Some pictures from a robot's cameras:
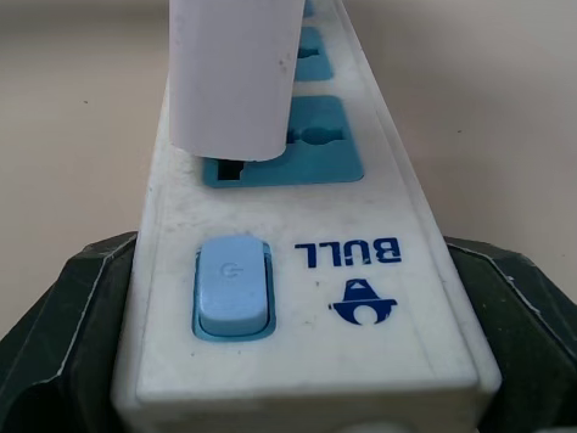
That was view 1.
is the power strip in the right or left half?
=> right
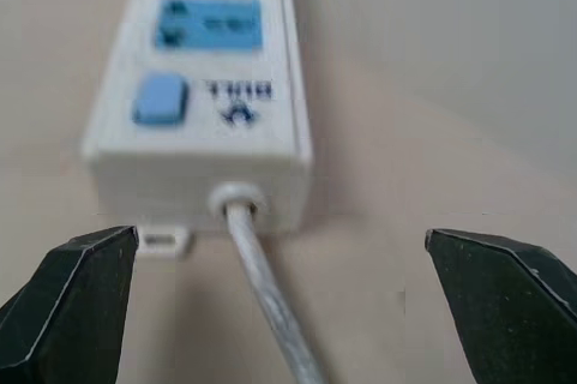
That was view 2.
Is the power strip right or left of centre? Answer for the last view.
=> left
